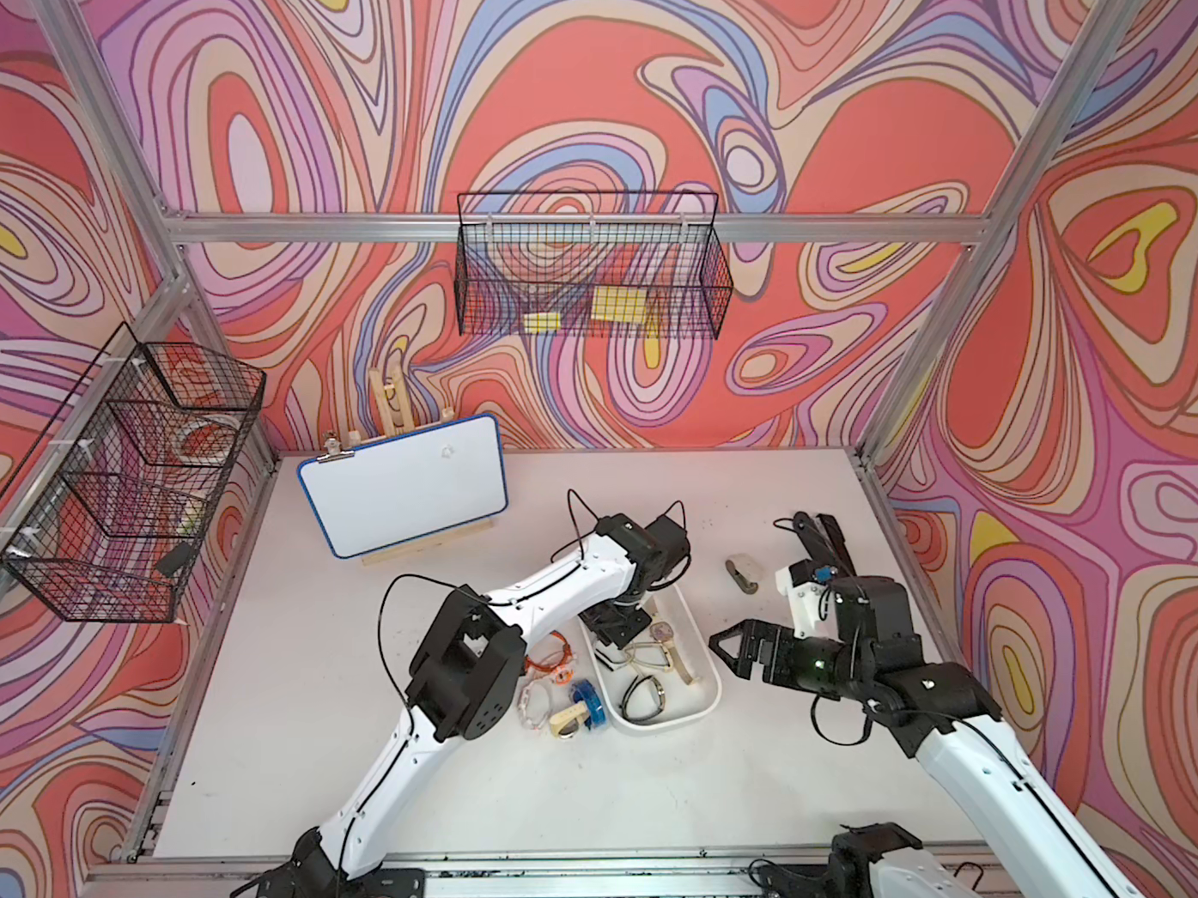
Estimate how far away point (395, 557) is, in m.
1.049
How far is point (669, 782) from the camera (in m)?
0.841
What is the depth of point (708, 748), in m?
0.874
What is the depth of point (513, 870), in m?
0.786
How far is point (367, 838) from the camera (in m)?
0.631
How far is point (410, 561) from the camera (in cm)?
105.0
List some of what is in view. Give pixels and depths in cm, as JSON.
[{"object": "blue framed whiteboard", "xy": [396, 488], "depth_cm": 91.3}]
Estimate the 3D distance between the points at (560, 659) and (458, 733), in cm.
33.7
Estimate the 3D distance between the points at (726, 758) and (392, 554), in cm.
59.3
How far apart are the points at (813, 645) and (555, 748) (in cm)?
38.4
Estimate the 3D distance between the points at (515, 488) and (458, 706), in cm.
69.4
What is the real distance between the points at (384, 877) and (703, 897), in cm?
38.9
